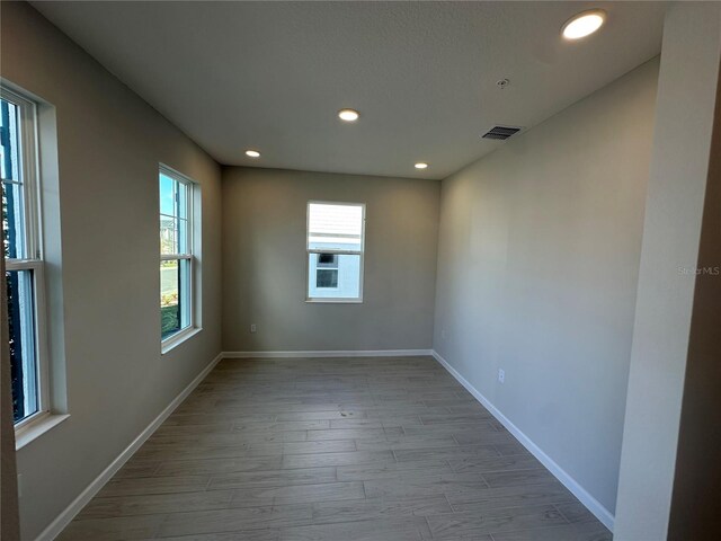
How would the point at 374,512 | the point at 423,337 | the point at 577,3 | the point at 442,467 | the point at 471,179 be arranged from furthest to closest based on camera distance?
the point at 423,337 > the point at 471,179 > the point at 442,467 > the point at 374,512 > the point at 577,3

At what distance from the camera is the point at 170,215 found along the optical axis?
2830 millimetres

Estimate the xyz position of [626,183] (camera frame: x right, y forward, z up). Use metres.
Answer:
(1.46, 1.67, 0.48)

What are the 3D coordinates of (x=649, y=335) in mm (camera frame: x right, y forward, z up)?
(1125, 1181, -252)

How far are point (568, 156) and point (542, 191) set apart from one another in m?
0.29

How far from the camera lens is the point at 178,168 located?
271 cm

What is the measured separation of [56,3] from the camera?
130 cm

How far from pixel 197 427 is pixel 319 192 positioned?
291 centimetres

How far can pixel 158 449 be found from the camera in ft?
7.24

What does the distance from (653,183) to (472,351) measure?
2.44 meters

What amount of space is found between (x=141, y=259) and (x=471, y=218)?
3117 millimetres

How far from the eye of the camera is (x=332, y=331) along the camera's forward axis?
4230 mm

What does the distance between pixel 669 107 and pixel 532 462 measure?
2277 millimetres

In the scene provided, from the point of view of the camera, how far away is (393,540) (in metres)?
1.56

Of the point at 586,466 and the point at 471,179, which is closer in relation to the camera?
the point at 586,466

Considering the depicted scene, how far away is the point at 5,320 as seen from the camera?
964mm

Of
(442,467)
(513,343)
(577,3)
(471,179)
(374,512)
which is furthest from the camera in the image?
(471,179)

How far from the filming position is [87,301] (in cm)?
170

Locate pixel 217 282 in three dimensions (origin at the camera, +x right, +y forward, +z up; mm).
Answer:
(-1807, 3848, -150)

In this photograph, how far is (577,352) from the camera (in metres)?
1.96

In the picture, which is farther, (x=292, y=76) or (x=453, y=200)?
(x=453, y=200)

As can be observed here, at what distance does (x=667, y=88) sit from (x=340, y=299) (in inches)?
141

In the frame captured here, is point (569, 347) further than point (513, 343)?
No
